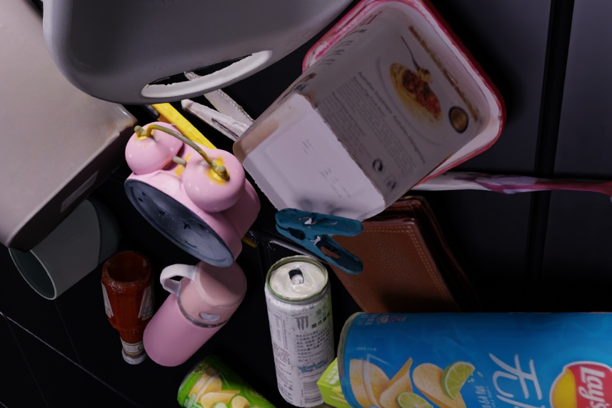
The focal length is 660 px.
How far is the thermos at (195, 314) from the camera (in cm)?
70.8
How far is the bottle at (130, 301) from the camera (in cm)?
82.9
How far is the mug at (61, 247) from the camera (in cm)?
77.3
